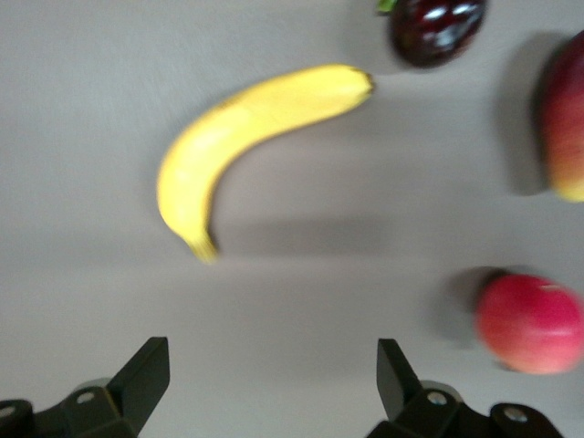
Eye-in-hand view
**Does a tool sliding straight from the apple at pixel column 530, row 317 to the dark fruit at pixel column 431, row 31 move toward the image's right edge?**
no

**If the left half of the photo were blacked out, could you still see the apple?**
yes

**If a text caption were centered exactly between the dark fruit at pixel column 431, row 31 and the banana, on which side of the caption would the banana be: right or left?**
left

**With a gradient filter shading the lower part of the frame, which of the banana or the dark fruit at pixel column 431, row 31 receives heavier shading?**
the banana

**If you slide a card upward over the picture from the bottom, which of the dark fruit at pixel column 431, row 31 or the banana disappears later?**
the dark fruit

